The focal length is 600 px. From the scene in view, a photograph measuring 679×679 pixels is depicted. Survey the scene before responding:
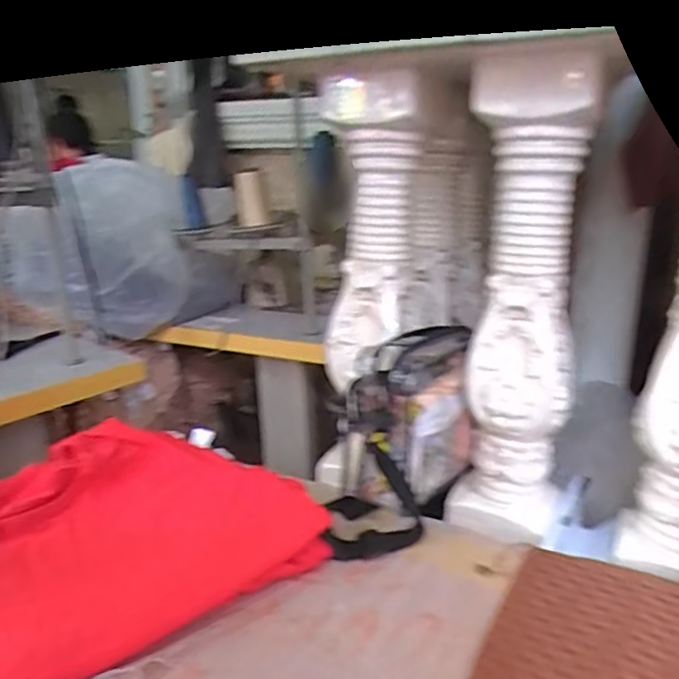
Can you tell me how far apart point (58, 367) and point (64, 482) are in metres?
0.331

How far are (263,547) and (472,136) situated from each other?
627 millimetres

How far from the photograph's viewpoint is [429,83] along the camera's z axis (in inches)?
28.52

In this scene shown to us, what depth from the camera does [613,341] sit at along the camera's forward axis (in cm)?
123.4

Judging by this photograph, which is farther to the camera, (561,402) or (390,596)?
(561,402)

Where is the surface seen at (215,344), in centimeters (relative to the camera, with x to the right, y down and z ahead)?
(-24.3, 1.0, 117.9)

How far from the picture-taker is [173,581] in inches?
22.56

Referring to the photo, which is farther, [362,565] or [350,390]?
[350,390]

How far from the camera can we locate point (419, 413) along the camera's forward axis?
0.722 metres

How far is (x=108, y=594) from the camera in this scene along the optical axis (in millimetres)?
560

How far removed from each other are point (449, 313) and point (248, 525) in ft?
1.548

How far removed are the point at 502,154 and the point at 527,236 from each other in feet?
0.330

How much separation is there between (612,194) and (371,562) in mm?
871

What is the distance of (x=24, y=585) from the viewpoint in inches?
22.69

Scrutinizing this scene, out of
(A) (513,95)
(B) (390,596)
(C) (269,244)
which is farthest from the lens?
(C) (269,244)

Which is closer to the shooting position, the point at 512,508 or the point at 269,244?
the point at 512,508

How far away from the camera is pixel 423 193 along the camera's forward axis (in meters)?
0.868

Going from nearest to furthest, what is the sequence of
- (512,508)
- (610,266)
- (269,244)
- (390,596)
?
(390,596), (512,508), (269,244), (610,266)

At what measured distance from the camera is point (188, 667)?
0.515m

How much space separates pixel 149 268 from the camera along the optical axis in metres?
1.148

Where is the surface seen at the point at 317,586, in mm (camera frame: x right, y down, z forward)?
(-22, 252, 615)

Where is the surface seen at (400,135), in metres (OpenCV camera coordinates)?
(0.077, -0.258, 0.763)

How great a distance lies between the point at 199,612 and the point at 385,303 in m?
0.431
